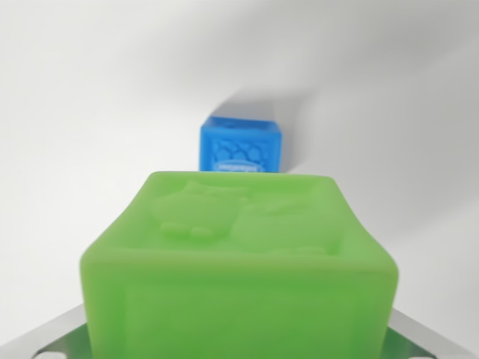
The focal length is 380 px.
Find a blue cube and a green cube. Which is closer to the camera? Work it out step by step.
Blue cube: pixel (236, 145), depth ≈ 25.2 cm
Green cube: pixel (247, 291), depth ≈ 7.3 cm
Compare the depths: 7.3 < 25.2
Closer to the camera: green cube
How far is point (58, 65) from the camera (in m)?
0.285
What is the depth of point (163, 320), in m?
0.076
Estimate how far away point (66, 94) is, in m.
0.292
